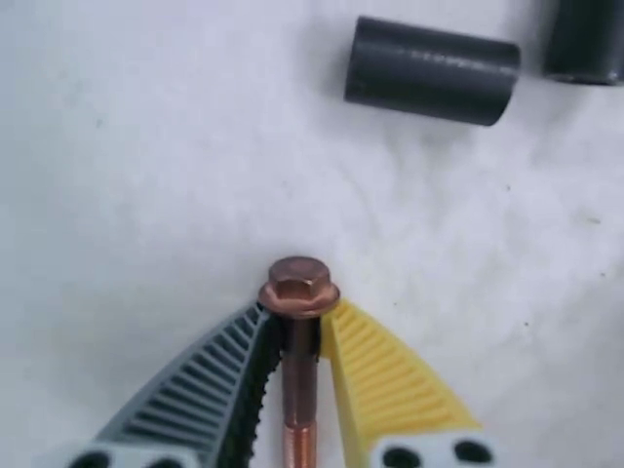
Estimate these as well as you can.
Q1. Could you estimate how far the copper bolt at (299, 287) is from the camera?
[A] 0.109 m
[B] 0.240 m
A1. [A] 0.109 m

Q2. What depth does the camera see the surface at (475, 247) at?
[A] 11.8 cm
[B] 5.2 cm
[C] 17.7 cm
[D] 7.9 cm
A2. [A] 11.8 cm

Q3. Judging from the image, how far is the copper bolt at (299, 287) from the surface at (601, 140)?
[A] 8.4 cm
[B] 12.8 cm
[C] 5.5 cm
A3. [A] 8.4 cm

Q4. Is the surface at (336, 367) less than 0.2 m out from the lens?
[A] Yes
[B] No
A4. [A] Yes

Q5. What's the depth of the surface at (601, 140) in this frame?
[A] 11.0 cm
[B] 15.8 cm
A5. [A] 11.0 cm

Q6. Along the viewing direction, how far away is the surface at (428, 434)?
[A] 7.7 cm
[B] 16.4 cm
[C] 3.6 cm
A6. [A] 7.7 cm

